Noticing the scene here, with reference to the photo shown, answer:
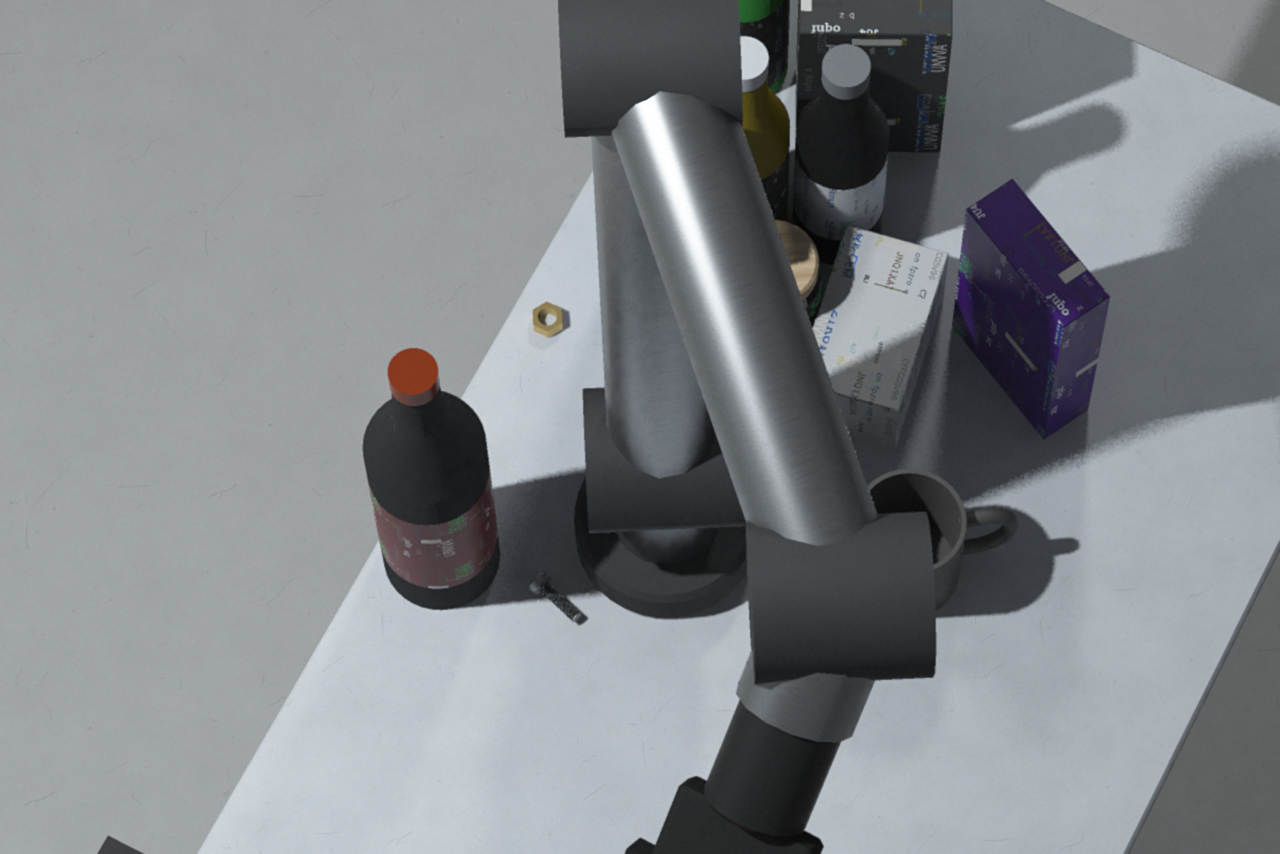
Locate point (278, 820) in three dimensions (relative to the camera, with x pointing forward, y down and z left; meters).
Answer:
(2.837, 0.249, 0.229)

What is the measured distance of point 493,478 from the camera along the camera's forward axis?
292.5 centimetres

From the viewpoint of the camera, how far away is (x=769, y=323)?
2406mm

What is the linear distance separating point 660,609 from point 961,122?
1.346 ft

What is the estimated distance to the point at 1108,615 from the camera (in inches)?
113.44

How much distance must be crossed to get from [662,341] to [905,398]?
0.316 m

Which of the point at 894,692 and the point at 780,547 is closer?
the point at 780,547

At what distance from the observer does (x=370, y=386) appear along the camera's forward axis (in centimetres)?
385.6

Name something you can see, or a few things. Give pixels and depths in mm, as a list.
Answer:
- bottle (840,155): 2840 mm

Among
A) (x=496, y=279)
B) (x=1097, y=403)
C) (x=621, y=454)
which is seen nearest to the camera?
(x=621, y=454)

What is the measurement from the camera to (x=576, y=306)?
2971mm

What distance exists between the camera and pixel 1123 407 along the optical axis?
2937 millimetres

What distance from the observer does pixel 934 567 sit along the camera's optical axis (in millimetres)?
2807

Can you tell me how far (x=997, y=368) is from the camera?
9.600 feet

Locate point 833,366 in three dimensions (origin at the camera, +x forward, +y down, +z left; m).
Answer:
(2.879, -0.039, -0.124)

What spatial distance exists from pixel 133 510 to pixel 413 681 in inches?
38.98

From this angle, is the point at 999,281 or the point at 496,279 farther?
the point at 496,279

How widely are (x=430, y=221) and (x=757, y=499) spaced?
1.542m
